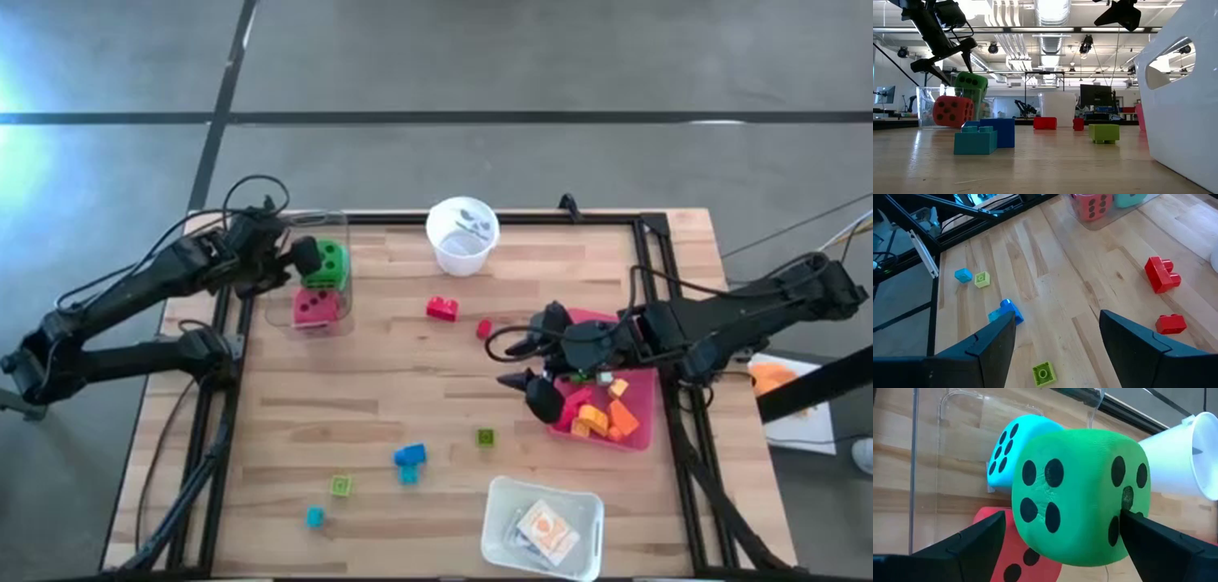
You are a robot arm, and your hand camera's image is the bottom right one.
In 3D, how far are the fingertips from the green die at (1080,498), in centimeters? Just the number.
2.4

